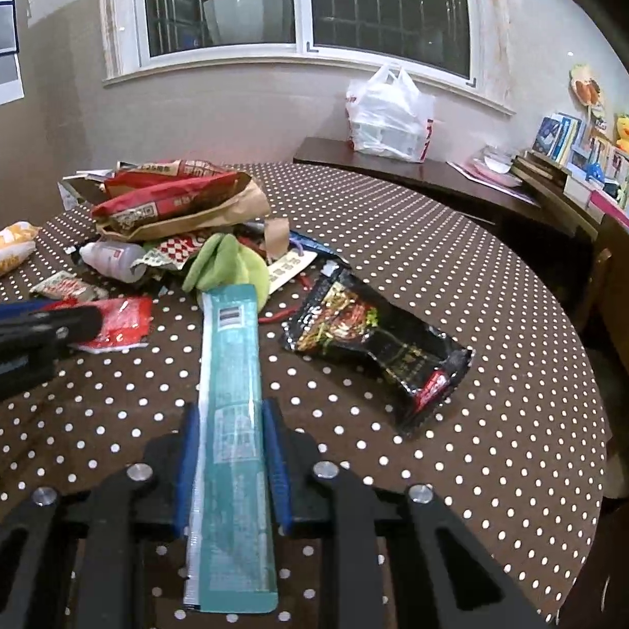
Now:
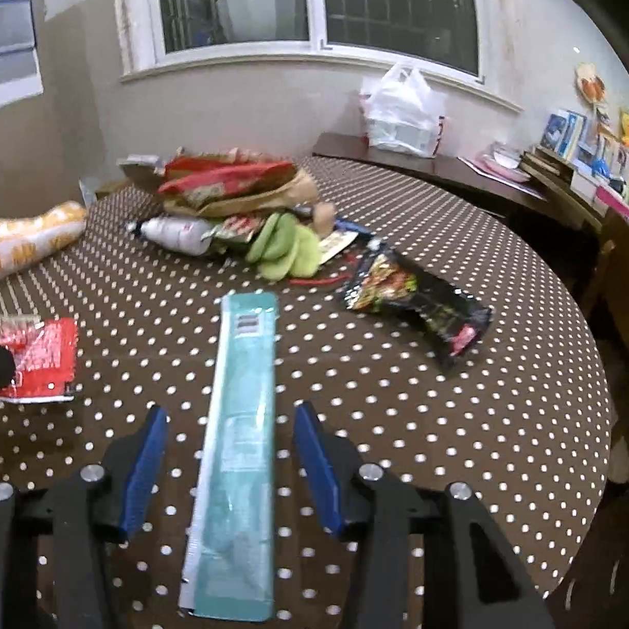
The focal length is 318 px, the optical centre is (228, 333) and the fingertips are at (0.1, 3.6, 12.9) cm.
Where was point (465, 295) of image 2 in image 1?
[439, 332]
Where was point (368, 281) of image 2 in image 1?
[319, 315]
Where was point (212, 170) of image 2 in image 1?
[150, 186]
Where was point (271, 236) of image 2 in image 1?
[208, 262]
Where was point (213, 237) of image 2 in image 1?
[145, 263]
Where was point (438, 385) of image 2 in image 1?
[397, 446]
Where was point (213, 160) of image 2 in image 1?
[155, 174]
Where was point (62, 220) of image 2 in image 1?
[9, 241]
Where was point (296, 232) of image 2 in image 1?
[238, 256]
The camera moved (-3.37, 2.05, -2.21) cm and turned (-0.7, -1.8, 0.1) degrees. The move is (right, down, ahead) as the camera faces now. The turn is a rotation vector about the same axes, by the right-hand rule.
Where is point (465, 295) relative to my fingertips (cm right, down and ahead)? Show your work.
In image 1: (439, 332)
Lens distortion: too large to triangulate
Depth by eye ≈ 14.7 cm
Right of the camera ≈ 13.9 cm
Down from the camera ≈ -2.2 cm
From the fingertips = (right, down, depth) − fingertips = (13.9, -2.2, 14.7) − (0.1, 3.6, 12.9) = (13.8, -5.8, 1.8) cm
Is that point where the fingertips would close? no
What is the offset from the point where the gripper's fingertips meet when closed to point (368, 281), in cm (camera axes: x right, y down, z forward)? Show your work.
In image 1: (319, 315)
Lens distortion: too large to triangulate
Depth by eye ≈ 17.8 cm
Right of the camera ≈ 8.5 cm
Down from the camera ≈ -3.1 cm
From the fingertips = (right, down, depth) − fingertips = (8.5, -3.1, 17.8) − (0.1, 3.6, 12.9) = (8.4, -6.7, 4.9) cm
Is that point where the fingertips would close? no
